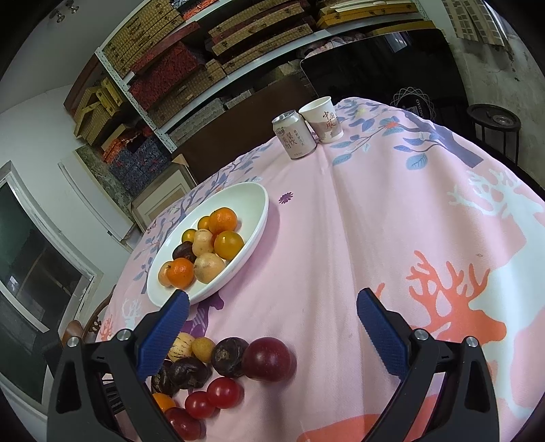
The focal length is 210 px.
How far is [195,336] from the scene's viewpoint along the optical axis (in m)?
0.22

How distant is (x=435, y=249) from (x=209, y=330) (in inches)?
9.68

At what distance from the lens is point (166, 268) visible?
0.986ft

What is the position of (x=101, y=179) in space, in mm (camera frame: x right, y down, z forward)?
(-1341, -409, 1185)

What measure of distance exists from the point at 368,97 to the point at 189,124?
40.76 inches

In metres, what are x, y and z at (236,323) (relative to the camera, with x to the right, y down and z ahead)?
(-0.040, 0.098, 0.208)

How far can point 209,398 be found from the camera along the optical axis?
0.13m

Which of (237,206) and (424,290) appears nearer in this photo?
(424,290)

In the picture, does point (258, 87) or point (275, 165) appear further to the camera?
point (258, 87)

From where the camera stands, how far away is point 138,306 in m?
0.35

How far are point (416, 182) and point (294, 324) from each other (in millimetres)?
197

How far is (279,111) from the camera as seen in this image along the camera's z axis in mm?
1000

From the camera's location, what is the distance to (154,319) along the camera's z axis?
77mm

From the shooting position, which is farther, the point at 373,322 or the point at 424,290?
the point at 424,290

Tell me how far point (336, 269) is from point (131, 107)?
1.73 meters

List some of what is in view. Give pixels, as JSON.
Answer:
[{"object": "bowl", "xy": [252, 218]}]

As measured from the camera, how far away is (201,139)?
1099mm

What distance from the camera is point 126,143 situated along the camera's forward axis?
120.2 cm
